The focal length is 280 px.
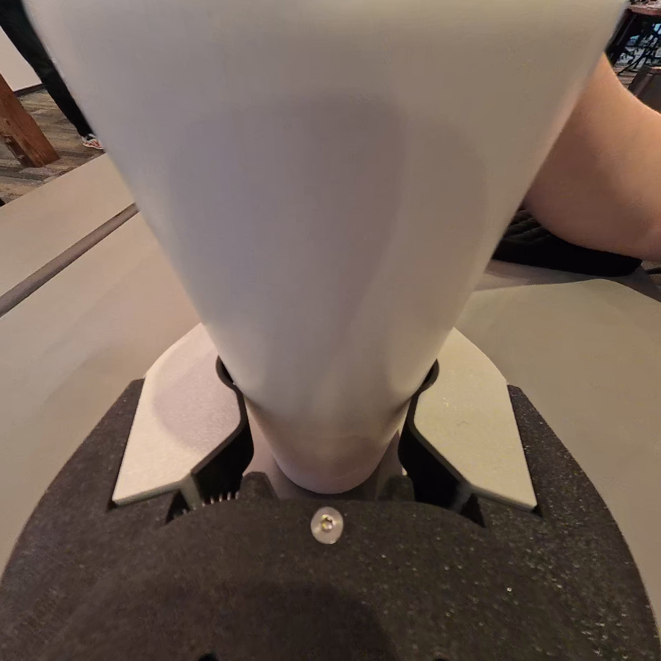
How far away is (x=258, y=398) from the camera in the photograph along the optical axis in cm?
8.1

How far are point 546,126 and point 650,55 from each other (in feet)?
20.776

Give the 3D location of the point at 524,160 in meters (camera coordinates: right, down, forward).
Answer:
(0.027, -0.023, 0.038)

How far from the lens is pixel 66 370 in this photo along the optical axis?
209mm

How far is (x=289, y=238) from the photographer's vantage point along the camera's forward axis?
4.0 cm

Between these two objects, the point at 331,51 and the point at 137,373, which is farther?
the point at 137,373

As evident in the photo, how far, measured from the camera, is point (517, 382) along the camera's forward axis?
207mm

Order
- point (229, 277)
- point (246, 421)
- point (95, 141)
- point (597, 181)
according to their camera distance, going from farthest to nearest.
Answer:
point (95, 141)
point (597, 181)
point (246, 421)
point (229, 277)

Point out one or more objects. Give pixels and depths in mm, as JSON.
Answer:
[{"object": "smooth white plastic bottle", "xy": [314, 214], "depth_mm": 38}]

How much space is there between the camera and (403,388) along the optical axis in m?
0.077

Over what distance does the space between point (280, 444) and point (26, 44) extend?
10.514 ft

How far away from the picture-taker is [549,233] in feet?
0.935

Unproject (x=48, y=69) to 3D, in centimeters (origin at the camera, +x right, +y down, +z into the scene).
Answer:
(-192.0, -177.2, 188.5)

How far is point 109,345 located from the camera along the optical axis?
22.4 centimetres

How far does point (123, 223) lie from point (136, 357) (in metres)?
0.216

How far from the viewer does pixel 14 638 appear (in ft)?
0.131

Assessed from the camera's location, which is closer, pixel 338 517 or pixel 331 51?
pixel 331 51

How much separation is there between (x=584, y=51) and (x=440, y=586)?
72 mm
